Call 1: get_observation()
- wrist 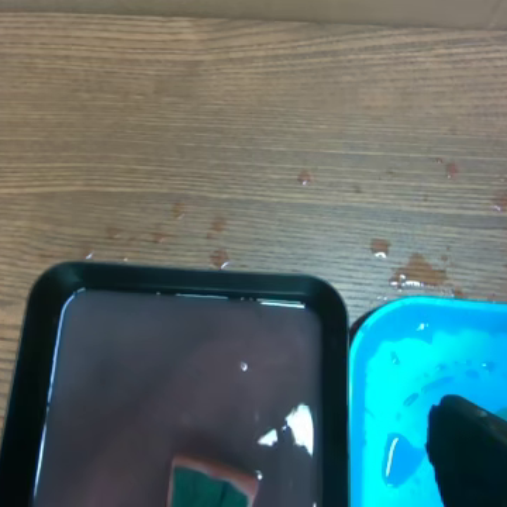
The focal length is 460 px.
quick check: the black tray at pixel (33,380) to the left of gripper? yes
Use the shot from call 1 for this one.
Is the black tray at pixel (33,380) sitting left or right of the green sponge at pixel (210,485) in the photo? left
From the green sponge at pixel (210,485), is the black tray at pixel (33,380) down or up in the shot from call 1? up
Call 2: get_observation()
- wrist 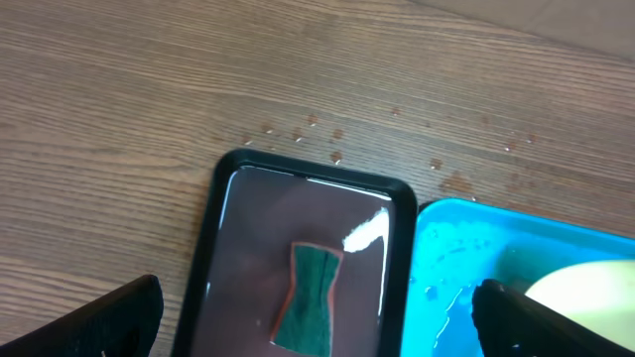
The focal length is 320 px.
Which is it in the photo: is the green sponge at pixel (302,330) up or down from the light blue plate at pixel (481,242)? down
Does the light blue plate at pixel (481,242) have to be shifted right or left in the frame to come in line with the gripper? left
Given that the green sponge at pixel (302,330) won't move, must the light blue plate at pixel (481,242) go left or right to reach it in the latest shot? left
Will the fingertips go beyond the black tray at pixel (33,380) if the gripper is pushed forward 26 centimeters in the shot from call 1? yes
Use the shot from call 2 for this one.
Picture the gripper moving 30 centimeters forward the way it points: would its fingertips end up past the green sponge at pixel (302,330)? yes
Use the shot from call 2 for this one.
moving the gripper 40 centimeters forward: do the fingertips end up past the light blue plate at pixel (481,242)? yes
